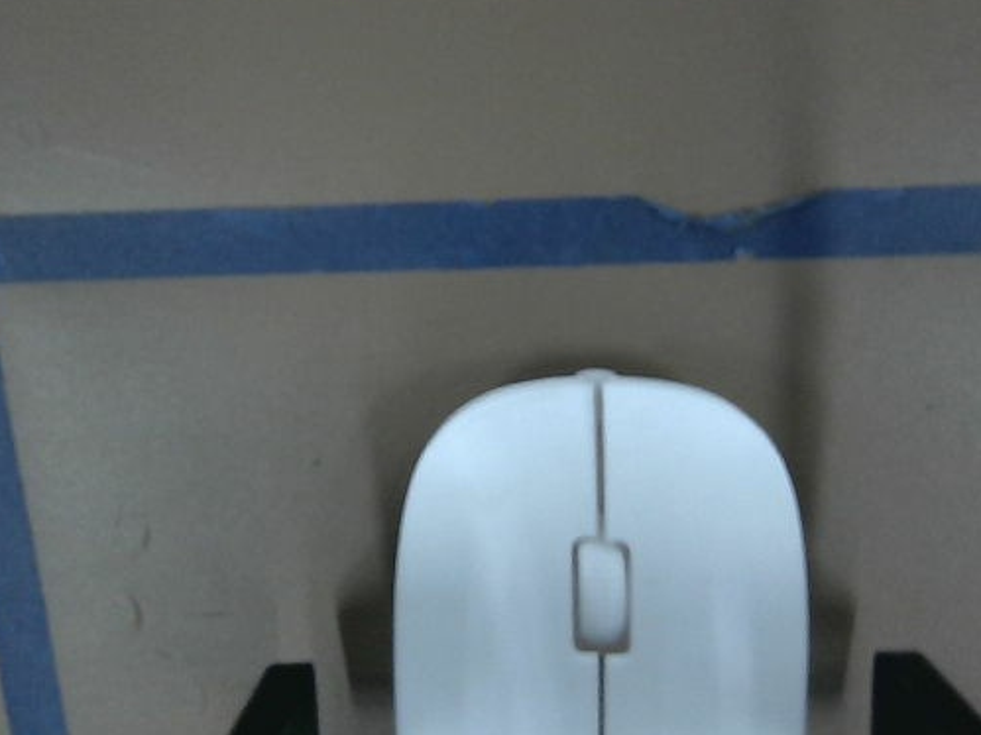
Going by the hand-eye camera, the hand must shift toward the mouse up.
